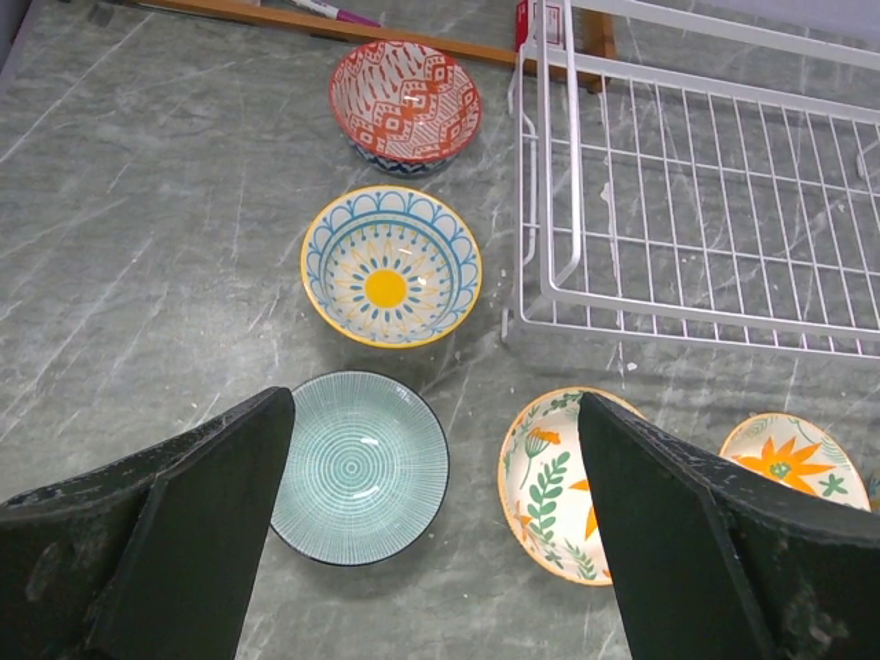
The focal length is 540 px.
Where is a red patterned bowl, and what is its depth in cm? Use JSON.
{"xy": [404, 103], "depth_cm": 45.9}
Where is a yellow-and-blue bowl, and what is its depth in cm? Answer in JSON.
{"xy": [391, 264], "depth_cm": 41.3}
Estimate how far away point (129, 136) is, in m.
0.420
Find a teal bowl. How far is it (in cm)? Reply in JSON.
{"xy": [362, 468], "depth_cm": 35.6}
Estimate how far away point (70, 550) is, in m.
0.062
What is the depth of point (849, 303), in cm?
50.3
